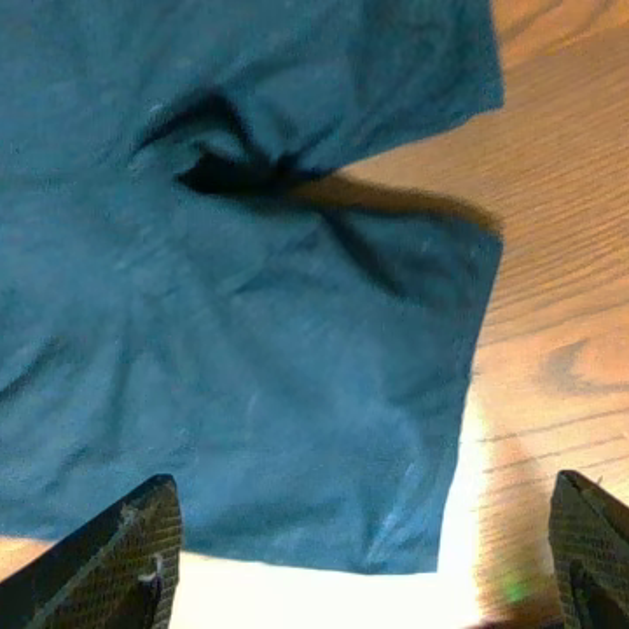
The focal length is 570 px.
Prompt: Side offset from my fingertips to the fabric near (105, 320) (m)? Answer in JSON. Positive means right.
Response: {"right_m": -0.173}

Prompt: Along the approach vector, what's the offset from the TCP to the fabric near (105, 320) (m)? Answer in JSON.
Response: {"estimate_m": 0.269}

